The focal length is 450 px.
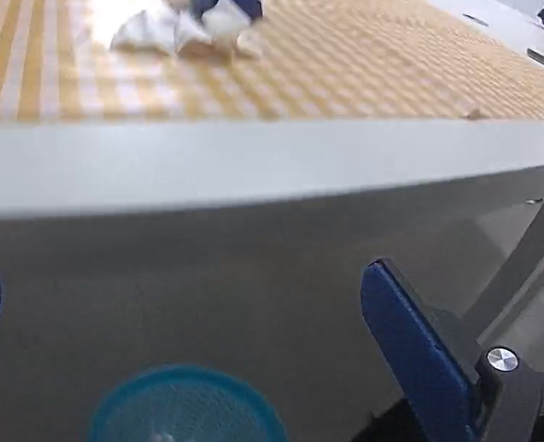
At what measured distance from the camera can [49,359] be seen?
92.6cm

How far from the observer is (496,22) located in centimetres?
91.1

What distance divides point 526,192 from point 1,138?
32.9cm

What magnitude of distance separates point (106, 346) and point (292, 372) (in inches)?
18.05

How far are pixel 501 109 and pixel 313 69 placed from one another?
19.0cm

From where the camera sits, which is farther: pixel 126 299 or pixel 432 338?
pixel 126 299

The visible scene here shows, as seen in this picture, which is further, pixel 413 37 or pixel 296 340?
pixel 296 340

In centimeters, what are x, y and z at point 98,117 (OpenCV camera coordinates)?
(-8.0, -4.7, 19.4)

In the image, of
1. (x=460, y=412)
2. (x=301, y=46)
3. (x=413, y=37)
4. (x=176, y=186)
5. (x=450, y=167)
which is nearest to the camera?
(x=460, y=412)

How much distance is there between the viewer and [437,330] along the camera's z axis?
0.09 metres

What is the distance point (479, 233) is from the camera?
5.047 ft

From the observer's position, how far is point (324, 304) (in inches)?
50.83

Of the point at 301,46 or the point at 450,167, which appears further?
the point at 301,46

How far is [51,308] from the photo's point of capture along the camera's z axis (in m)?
1.03

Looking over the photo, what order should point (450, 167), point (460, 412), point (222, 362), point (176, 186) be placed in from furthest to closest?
1. point (222, 362)
2. point (450, 167)
3. point (176, 186)
4. point (460, 412)

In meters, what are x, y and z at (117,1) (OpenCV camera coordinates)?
(-0.129, -0.188, 0.338)

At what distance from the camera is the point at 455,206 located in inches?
9.88

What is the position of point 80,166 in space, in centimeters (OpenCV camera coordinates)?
(-7.4, -2.0, 16.4)

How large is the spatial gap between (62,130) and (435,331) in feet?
0.54

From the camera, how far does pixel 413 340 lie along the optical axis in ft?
0.32

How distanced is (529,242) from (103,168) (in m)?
0.57

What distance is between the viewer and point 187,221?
0.551ft

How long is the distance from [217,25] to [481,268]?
1353mm
